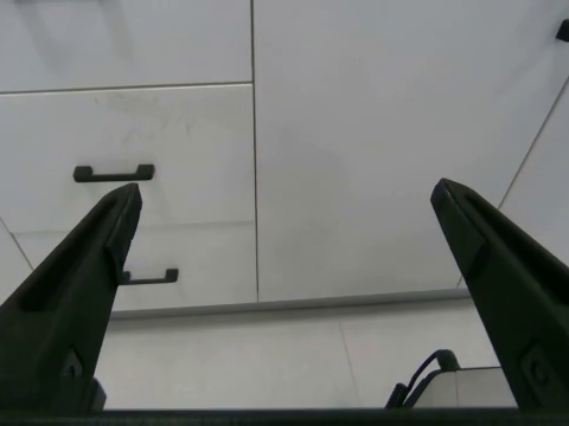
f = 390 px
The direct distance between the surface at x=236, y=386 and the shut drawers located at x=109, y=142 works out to 495 mm.
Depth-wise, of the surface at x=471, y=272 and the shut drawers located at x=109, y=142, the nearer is the surface at x=471, y=272.
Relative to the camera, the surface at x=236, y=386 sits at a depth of 717 mm.
